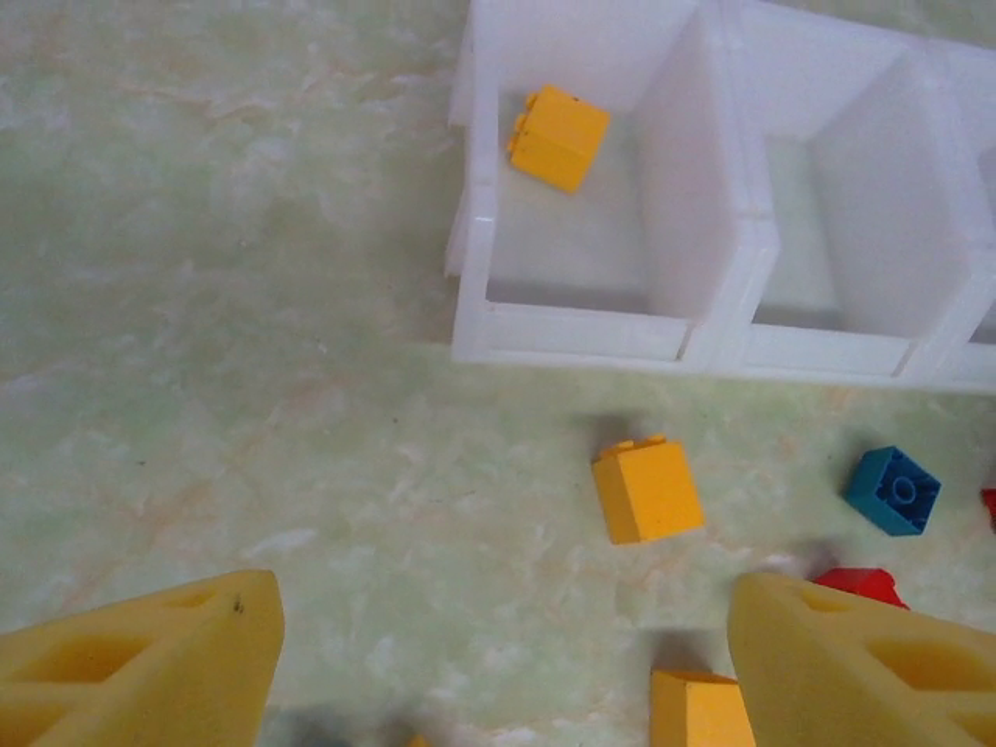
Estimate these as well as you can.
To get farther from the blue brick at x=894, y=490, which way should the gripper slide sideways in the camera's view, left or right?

left

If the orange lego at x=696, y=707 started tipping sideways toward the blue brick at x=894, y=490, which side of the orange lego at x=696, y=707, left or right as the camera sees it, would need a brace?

right

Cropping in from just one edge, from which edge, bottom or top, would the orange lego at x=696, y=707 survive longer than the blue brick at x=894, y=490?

top

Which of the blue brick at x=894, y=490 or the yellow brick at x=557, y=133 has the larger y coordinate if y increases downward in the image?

the blue brick

